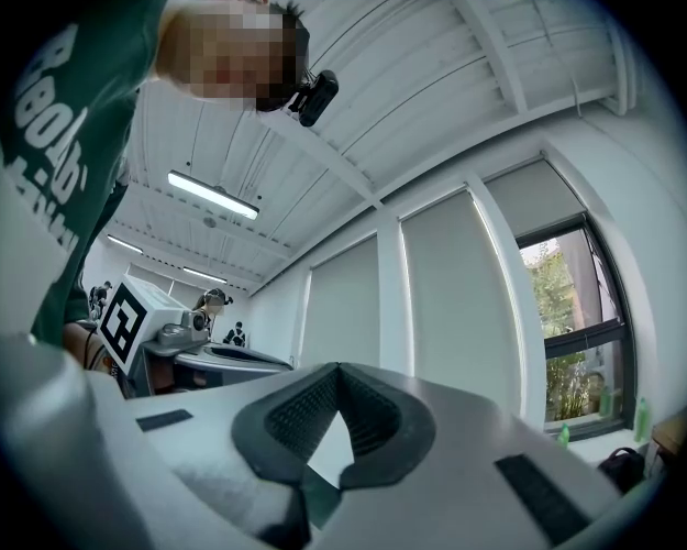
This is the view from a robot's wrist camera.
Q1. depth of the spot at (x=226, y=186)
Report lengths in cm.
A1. Its depth is about 162.5 cm.

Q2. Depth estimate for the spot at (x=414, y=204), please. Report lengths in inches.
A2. It's roughly 58.8 in from the lens.

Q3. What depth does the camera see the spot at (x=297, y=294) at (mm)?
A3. It's about 2485 mm away.

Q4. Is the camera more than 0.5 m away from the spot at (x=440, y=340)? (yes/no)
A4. yes

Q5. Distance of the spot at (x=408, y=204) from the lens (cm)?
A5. It's about 150.7 cm away.

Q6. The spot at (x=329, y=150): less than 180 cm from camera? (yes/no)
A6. yes

